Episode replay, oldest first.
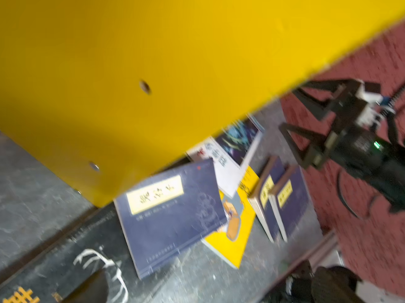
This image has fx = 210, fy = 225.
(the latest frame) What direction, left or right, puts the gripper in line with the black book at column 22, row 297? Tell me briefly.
Confirmed: left.

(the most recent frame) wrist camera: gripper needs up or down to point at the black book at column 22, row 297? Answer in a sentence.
Move the hand down.

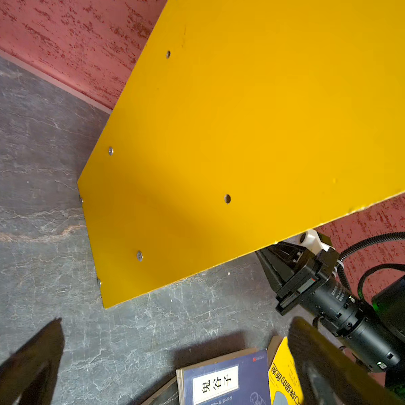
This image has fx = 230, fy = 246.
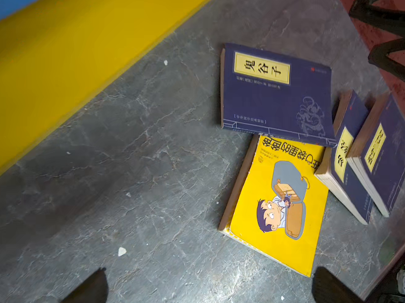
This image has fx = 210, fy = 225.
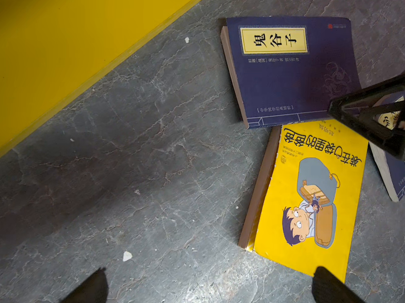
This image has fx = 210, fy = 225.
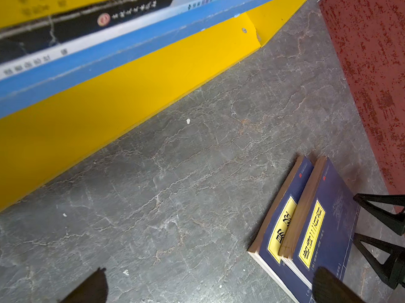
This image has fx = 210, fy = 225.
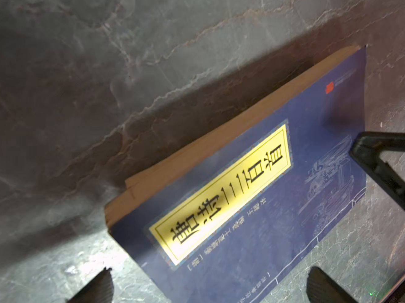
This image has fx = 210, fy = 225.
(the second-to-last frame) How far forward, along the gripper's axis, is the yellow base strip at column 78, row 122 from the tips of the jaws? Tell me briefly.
14.7 centimeters along the approach axis.

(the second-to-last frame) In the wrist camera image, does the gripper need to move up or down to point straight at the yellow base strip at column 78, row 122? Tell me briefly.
Up from the camera's view.

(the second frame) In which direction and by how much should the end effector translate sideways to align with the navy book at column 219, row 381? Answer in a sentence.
It's 7.1 centimeters to the right.

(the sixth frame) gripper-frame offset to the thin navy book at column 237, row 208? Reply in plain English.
Approximately 1.6 centimeters to the right, 1.2 centimeters up and 3.4 centimeters forward.

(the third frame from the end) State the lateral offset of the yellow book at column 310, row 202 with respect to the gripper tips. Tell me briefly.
Probably 12.3 centimeters to the right.

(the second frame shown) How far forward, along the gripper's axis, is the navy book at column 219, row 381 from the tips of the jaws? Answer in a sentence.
That'd be 13.9 centimeters.

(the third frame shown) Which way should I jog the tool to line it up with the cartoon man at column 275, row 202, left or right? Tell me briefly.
Should be right.

